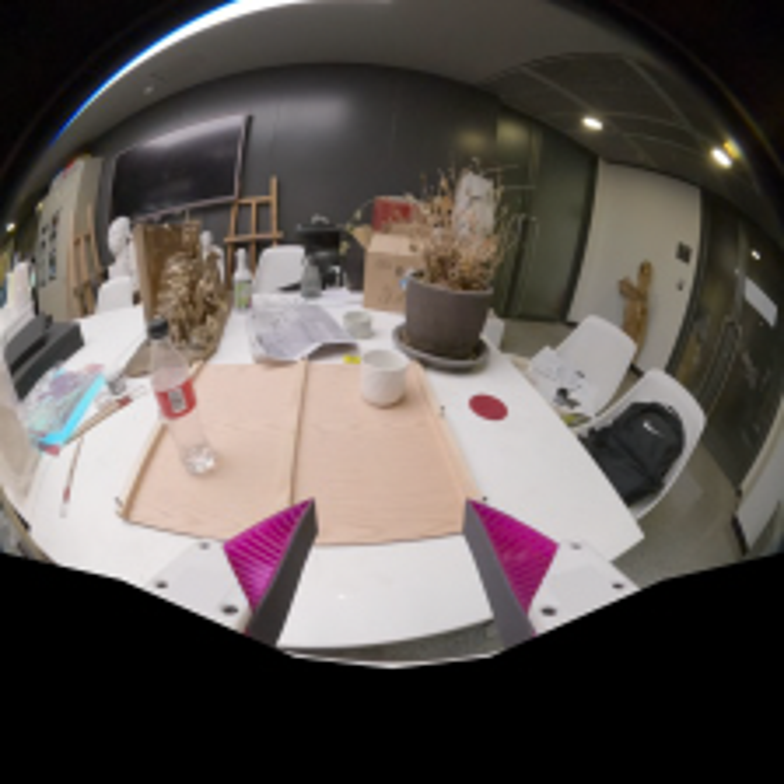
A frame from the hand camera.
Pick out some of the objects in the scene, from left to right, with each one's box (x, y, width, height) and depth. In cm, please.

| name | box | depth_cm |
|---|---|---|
| clear plastic bottle | [147, 318, 70, 158] | 30.5 |
| wooden easel | [224, 175, 60, 112] | 213.4 |
| clear plastic bottle | [234, 248, 18, 64] | 90.1 |
| white chair | [252, 245, 52, 49] | 180.0 |
| clear plastic bottle | [301, 256, 21, 42] | 106.5 |
| white cup | [343, 312, 28, 28] | 82.1 |
| white cup | [360, 350, 50, 56] | 54.9 |
| cardboard box | [364, 234, 60, 78] | 95.4 |
| brown plant pot | [406, 276, 88, 84] | 70.2 |
| red round coaster | [469, 396, 39, 24] | 64.3 |
| white chair | [556, 315, 81, 98] | 126.9 |
| black backpack | [581, 402, 105, 102] | 75.5 |

